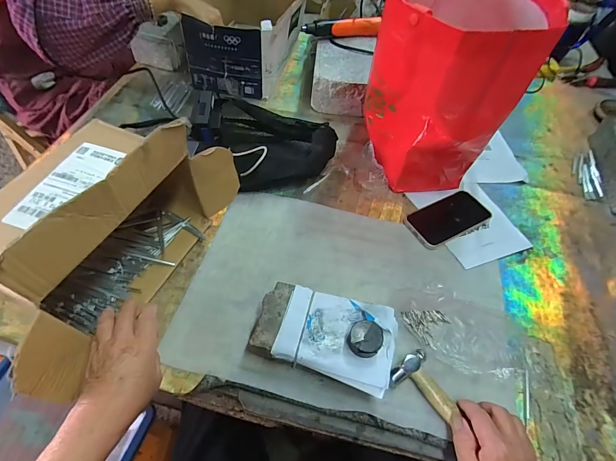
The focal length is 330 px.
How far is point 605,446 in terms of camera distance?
1.251ft

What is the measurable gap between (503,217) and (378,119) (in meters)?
0.279

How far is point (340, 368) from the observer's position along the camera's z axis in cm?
38.4

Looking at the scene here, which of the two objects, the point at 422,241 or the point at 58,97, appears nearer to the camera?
the point at 422,241

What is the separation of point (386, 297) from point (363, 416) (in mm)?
156

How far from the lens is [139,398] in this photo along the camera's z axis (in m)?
0.326

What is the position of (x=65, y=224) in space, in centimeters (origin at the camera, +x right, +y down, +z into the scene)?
(-21.2, -0.5, 29.4)

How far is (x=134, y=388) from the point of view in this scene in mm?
325

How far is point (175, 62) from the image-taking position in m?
0.745

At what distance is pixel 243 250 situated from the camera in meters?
0.511

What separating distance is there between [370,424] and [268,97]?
0.641 metres

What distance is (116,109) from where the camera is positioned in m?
0.681

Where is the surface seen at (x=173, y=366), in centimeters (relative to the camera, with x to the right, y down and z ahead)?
(-16.1, 16.4, 40.1)

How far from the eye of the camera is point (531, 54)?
1.305ft

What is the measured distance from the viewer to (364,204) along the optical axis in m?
0.584

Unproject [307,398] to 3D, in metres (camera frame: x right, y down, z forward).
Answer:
(0.000, 0.196, 0.390)

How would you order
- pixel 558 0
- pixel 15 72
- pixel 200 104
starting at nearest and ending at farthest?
pixel 558 0
pixel 200 104
pixel 15 72

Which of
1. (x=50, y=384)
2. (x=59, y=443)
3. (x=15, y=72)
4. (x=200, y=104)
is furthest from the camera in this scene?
(x=15, y=72)

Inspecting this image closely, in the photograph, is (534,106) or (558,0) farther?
(534,106)

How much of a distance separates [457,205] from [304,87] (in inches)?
16.91

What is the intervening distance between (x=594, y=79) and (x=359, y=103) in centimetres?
65.4

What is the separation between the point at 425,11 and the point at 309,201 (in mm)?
311

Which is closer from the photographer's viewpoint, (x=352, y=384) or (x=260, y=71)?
(x=352, y=384)
